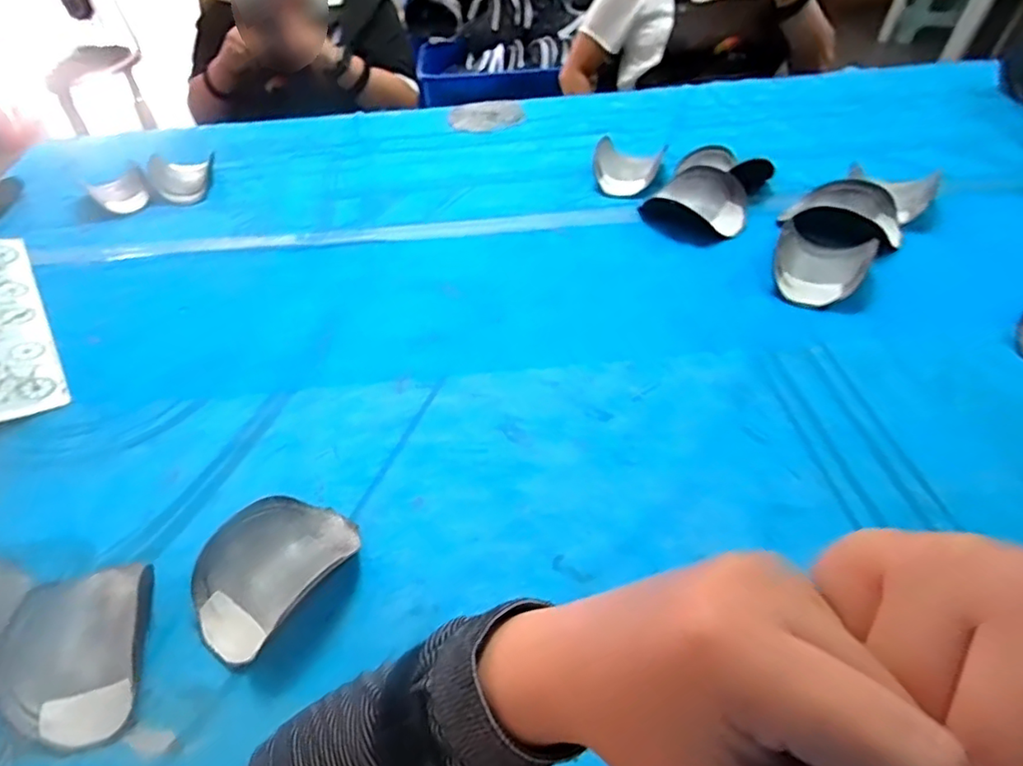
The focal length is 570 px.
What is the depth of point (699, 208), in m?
0.76
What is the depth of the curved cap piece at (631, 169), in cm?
87.7
